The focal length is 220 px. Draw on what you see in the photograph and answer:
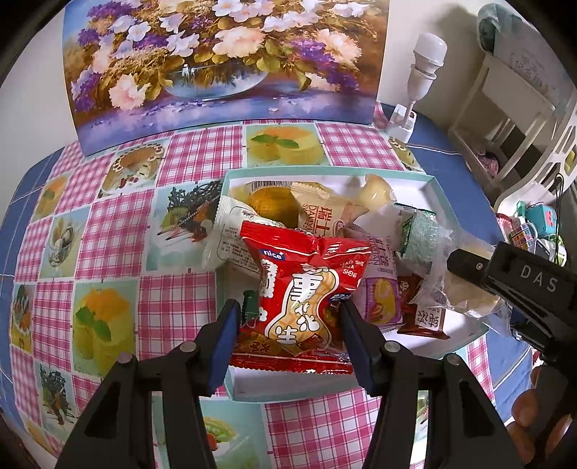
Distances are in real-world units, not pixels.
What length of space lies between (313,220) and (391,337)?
5.62 inches

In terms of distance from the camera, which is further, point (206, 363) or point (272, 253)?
point (272, 253)

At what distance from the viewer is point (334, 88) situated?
0.985 feet

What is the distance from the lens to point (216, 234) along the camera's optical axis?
0.186 metres

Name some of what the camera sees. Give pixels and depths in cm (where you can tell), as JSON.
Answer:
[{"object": "pink checked tablecloth", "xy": [108, 230], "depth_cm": 22.5}, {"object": "purple packet", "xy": [382, 296], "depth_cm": 17.4}, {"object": "red peanut packet", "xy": [303, 285], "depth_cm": 9.8}, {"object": "flower painting", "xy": [224, 57]}, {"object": "bun", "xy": [465, 289], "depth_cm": 11.8}]

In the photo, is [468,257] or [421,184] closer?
[468,257]

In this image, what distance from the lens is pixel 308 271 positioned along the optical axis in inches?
3.84

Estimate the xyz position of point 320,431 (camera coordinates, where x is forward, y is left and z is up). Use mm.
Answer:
(151, -30, -169)

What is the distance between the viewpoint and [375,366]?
66 mm

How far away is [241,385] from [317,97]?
41.5cm

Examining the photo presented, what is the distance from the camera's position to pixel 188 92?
10.62 inches

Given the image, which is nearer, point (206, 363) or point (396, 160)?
point (206, 363)

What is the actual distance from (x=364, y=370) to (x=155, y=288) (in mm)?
213

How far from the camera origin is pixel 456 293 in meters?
0.121

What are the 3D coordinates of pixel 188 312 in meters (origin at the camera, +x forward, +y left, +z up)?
(0.195, 0.098, -0.064)

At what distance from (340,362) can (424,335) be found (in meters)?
0.129

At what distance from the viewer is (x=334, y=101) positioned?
0.318 meters

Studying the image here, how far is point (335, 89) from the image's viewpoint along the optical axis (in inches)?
11.85
